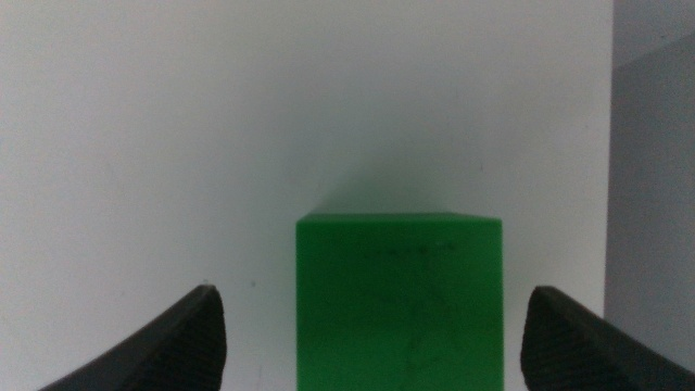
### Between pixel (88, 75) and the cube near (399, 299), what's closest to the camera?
cube near (399, 299)

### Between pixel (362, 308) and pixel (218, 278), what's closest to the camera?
pixel (362, 308)

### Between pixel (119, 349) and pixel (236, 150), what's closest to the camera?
pixel (119, 349)

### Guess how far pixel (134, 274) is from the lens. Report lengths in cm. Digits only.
17.1

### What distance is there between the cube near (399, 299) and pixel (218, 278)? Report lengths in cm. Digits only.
7.8

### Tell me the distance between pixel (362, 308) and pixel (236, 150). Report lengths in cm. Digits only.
7.9

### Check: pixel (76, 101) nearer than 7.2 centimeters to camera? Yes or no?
No

